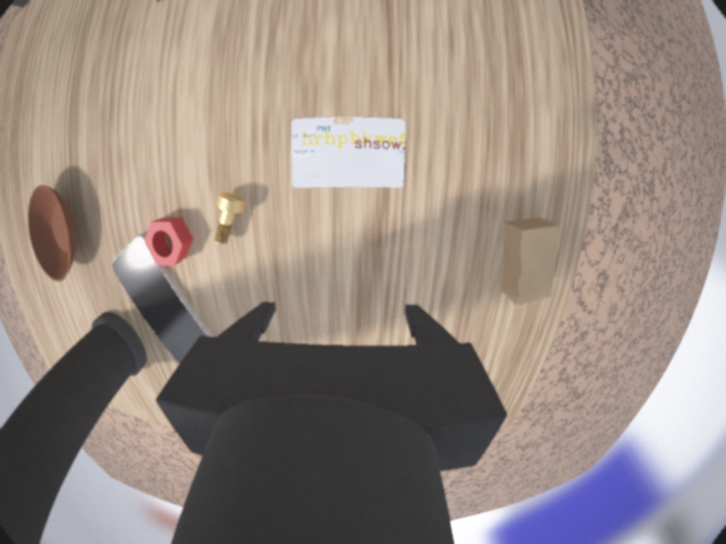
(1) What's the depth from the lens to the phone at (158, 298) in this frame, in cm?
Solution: Around 22 centimetres.
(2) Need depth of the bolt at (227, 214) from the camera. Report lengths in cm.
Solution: Roughly 19 centimetres.
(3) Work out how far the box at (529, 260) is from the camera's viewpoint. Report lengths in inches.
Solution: Around 8 inches.
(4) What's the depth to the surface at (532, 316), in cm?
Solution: Approximately 26 centimetres.
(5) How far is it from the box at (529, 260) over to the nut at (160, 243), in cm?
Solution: Straight line: 32 centimetres.
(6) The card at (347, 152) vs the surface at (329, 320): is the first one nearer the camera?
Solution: Yes
